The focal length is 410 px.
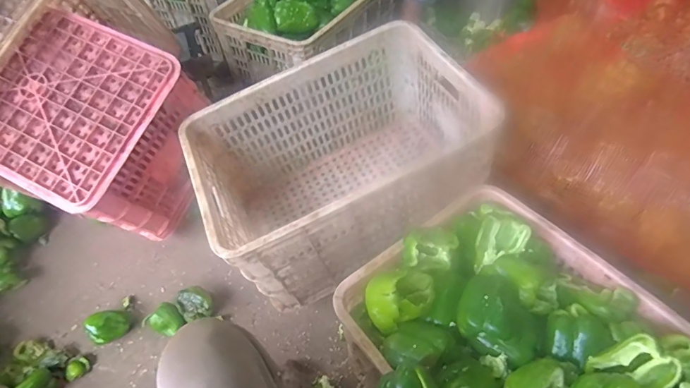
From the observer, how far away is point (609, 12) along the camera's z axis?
3.950 ft

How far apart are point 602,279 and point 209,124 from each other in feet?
2.554

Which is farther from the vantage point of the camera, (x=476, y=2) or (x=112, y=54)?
(x=476, y=2)

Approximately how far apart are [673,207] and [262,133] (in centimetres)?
83.3

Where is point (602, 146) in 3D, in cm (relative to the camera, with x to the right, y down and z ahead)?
(51.2, -9.5, 81.4)

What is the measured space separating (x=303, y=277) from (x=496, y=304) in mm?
377

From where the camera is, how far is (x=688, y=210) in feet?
2.368

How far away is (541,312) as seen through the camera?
0.584 metres

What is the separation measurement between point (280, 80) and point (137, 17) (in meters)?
0.570

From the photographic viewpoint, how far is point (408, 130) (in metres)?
1.128

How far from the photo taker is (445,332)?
1.845 feet

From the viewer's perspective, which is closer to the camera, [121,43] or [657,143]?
[657,143]

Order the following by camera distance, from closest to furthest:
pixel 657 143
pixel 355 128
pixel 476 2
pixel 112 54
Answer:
1. pixel 657 143
2. pixel 112 54
3. pixel 355 128
4. pixel 476 2

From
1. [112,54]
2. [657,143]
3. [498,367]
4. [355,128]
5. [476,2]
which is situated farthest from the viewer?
[476,2]

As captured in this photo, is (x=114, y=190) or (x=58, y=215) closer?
(x=114, y=190)

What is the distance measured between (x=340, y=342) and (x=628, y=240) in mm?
624

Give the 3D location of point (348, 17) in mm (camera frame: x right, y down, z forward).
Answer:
(10, -554, 1287)

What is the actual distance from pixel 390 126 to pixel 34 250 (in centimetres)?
105.8

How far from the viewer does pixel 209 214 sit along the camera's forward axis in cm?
69.0

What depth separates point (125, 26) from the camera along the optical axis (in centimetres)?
122.7

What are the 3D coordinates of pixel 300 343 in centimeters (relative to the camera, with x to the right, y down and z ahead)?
(-9.8, 32.8, 89.6)

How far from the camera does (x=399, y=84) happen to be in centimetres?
101.9

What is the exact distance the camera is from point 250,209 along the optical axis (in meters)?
1.086
